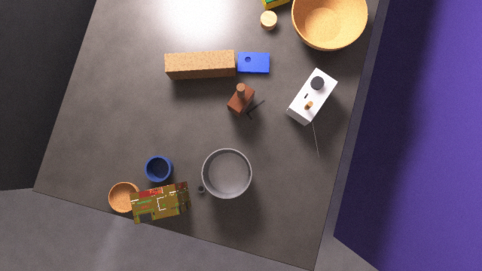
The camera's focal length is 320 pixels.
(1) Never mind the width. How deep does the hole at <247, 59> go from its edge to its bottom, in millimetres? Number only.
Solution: 7
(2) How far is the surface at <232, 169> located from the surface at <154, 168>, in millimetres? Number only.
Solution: 187
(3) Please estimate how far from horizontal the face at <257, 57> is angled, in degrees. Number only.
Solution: 0
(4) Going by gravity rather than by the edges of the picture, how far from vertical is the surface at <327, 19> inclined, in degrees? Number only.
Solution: 90
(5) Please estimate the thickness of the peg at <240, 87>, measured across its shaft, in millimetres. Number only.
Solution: 17
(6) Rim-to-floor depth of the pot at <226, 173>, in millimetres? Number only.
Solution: 74
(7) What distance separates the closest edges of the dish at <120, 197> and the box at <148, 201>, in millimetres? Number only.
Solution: 20
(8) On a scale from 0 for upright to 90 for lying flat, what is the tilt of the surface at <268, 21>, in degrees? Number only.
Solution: 89
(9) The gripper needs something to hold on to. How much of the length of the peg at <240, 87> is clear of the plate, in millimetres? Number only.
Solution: 67
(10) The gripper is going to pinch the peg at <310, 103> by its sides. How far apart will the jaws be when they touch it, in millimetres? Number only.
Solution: 12
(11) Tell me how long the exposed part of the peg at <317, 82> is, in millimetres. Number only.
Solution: 12
